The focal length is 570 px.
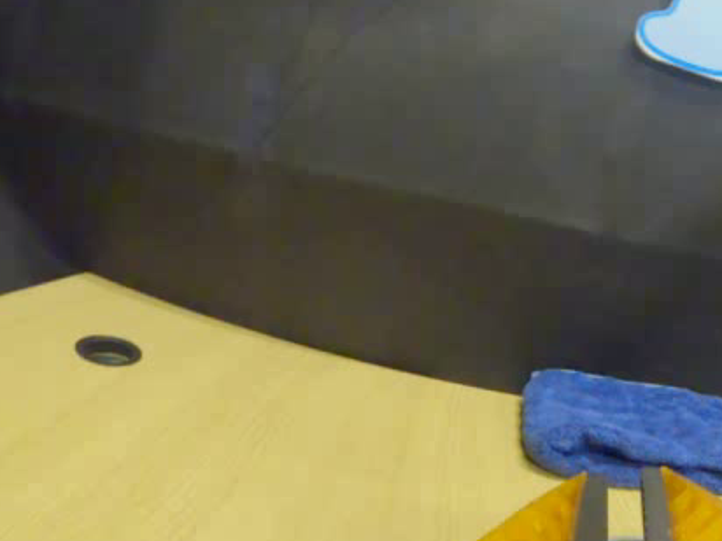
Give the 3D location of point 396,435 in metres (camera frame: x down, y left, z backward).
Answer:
(0.138, -0.019, -0.407)

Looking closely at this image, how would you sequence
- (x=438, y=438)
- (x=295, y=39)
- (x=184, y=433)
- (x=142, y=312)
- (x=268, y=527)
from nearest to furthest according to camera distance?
(x=268, y=527) < (x=184, y=433) < (x=438, y=438) < (x=295, y=39) < (x=142, y=312)

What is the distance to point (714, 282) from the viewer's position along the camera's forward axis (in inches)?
18.18

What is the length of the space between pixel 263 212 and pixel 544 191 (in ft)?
0.871

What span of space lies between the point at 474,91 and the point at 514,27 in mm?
81

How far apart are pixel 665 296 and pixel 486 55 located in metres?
0.315

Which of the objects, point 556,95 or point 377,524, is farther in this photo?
point 556,95

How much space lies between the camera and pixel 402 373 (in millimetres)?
536

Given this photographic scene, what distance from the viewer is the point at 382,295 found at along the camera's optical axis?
20.76 inches

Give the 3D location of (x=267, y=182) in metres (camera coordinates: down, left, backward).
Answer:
(-0.089, 0.093, -0.526)

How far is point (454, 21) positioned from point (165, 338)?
417mm

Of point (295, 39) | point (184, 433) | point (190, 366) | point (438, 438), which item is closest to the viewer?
point (184, 433)

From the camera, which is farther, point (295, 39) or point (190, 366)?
point (295, 39)

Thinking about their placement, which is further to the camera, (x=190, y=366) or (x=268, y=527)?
(x=190, y=366)

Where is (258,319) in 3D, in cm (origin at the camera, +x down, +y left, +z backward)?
(5.5, 10.7, -56.1)

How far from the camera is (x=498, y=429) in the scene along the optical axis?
0.437 metres

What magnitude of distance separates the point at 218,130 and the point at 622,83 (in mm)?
392

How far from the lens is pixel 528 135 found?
0.473 meters

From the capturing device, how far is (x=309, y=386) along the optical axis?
471 millimetres

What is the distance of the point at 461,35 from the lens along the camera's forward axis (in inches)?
18.57

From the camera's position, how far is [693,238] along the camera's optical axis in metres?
0.459

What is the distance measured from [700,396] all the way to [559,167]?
29.5 centimetres

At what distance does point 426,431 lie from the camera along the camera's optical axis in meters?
0.420
